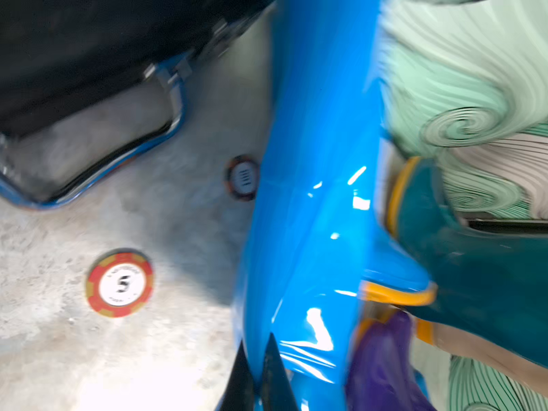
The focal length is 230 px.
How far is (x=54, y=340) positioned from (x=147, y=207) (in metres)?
0.09

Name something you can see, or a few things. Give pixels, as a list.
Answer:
- blue boot [318, 178]

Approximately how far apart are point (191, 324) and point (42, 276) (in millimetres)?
102

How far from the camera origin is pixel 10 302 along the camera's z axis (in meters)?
0.11

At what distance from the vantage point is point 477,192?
0.61 metres

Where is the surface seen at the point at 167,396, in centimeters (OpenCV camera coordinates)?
(-8.1, 13.5, 16.5)

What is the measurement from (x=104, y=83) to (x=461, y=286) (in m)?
0.44

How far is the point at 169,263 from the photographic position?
169mm

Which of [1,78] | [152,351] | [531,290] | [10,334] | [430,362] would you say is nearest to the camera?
[1,78]

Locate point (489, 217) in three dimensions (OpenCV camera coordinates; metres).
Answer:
(0.633, 0.034, 0.728)

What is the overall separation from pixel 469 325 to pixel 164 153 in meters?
0.42

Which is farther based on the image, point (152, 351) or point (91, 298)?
point (152, 351)

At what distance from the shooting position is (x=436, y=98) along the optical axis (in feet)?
1.23

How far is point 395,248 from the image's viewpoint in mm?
268

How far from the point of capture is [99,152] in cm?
14.1

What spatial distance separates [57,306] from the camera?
12.6 centimetres

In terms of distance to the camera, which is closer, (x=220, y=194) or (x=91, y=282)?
(x=91, y=282)

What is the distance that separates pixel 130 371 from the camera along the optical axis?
150 mm
